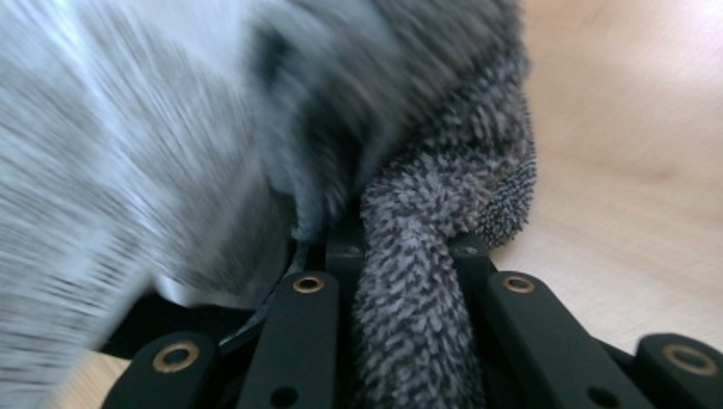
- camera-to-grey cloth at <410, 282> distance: 6.9 cm.
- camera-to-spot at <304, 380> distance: 5.0 cm.
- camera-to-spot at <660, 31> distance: 14.4 cm.
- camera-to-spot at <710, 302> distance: 10.9 cm.
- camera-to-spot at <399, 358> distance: 6.2 cm.
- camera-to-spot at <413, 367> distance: 6.1 cm.
